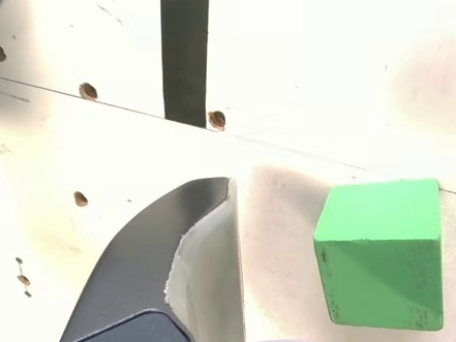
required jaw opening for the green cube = 0.038m
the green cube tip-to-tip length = 0.054m
